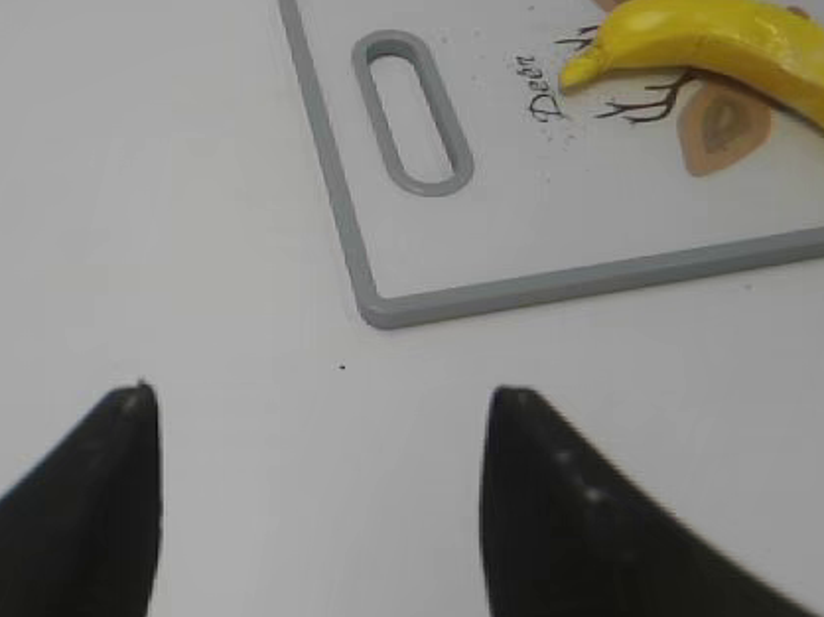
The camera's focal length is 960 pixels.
Find the left/right offset of the banana relative to the tips of the gripper. Give it in meters.
My estimate is 0.198 m to the right.
Along the gripper's axis, how far is the cutting board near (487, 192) ahead of the jaws in meters?
The cutting board: 0.304 m.
How far must I push the gripper forward so the fingertips line up with the banana in meters?
Roughly 0.343 m ahead of the tips.
